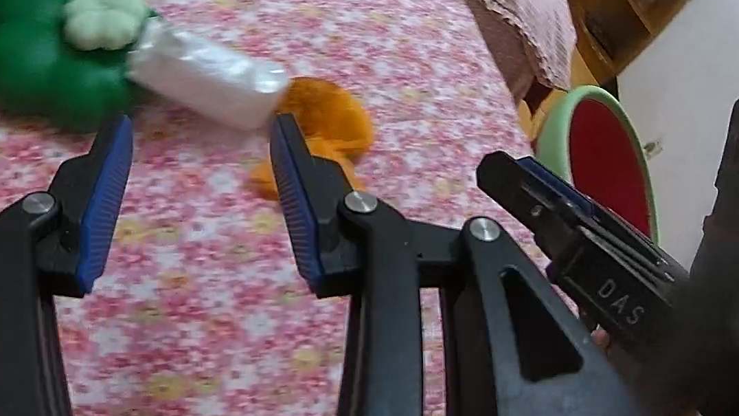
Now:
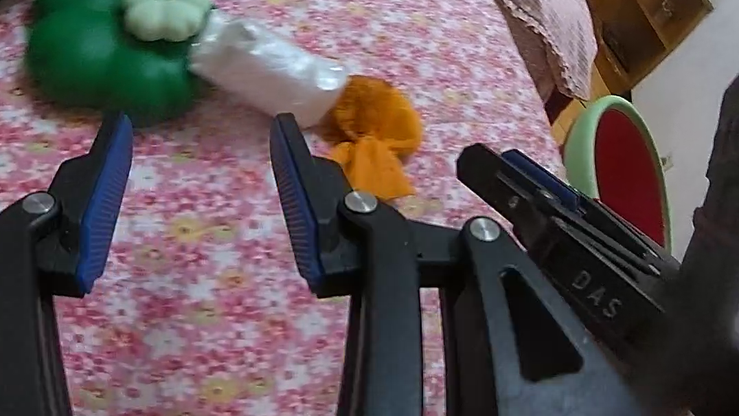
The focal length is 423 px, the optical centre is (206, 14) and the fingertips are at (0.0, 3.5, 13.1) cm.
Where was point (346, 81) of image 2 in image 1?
[288, 83]
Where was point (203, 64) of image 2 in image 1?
[140, 71]
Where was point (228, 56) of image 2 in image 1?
[162, 63]
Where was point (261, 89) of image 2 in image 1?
[195, 93]
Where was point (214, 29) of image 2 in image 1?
[151, 37]
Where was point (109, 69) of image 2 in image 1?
[52, 79]
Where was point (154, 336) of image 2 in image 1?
[100, 334]
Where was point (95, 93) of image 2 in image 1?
[40, 101]
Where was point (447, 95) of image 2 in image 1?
[405, 93]
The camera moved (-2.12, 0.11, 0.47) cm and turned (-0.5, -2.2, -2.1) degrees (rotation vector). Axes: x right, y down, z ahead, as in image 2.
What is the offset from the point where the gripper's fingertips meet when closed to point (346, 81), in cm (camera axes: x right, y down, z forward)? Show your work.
Match in image 1: (288, 83)
Lens distortion: too large to triangulate
Estimated depth ≈ 19.1 cm
Right of the camera ≈ 6.6 cm
Down from the camera ≈ 3.2 cm
Offset = (right, down, depth) - fingertips = (6.6, 3.2, 19.1) - (0.0, 3.5, 13.1) = (6.6, -0.3, 6.0) cm
Between the fingers? no
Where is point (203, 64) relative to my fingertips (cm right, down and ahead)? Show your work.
Match in image 1: (140, 71)
Lens distortion: small
Without the rotation = (140, 71) rotated by (0.5, 2.2, 2.1) degrees = (155, 65)
Disparity in x = 155 - 203 = -48 px
Pixels from centre = 155 - 206 = -51 px
Depth = (focal length * move right - pixels from centre * move ahead) / disparity = (423 * (-2.12) - (-51) * 0.47) / (-48) = (-896.76 - (-23.97)) / (-48) = -872.79 / (-48) = 18.2 cm
Right of the camera = (x - centre x) * depth / focal length = (203 - 206) * 18.2 / 423 = -0.1 cm
Down from the camera = (y - centre y) * depth / focal length = (64 - 14) * 18.2 / 423 = 2.2 cm
Offset = (right, down, depth) - fingertips = (-0.1, 2.2, 18.2) - (0.0, 3.5, 13.1) = (-0.1, -1.3, 5.1) cm
Between the fingers? no
